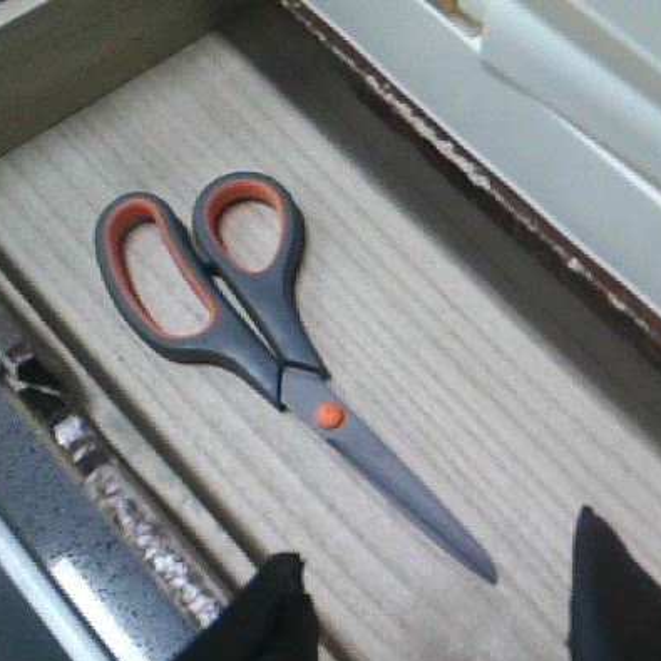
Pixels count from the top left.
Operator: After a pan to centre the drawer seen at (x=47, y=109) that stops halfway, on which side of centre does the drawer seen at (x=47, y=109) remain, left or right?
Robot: left
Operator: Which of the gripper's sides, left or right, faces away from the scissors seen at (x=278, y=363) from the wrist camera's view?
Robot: right
